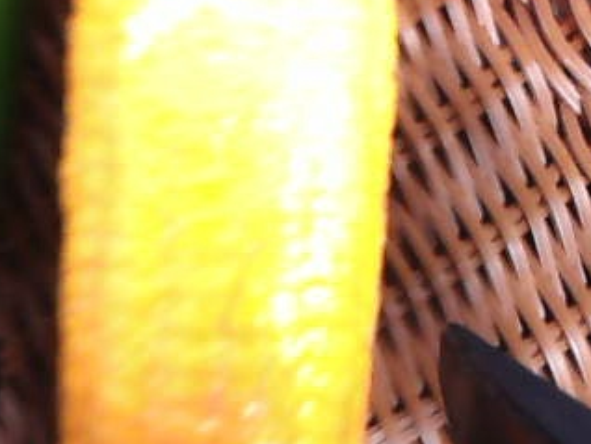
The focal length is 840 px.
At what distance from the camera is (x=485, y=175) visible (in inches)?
6.34

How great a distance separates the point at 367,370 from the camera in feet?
0.39

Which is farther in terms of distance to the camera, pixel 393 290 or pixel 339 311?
pixel 393 290

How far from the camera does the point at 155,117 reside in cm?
10.7

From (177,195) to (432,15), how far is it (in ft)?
0.24

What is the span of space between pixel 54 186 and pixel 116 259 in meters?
0.05

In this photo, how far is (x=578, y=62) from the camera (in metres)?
0.15

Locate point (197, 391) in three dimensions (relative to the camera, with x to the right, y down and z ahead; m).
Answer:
(-0.012, 0.021, 0.108)

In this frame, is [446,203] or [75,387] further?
[446,203]

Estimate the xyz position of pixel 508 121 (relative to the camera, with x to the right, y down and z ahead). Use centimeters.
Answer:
(4.0, -1.9, 16.1)

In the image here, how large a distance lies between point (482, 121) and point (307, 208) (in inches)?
2.57

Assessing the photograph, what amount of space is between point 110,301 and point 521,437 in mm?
52

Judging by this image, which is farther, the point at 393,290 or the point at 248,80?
the point at 393,290

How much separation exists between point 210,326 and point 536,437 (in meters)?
0.04

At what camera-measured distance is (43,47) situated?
0.15 metres

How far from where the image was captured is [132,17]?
0.11 metres

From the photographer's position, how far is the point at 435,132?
0.523 feet

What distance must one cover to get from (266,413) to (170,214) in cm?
2.8

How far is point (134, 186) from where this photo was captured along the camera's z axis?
108 millimetres

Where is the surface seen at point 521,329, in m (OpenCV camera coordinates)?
(0.041, 0.019, 0.162)

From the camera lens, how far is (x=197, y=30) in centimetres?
10.6
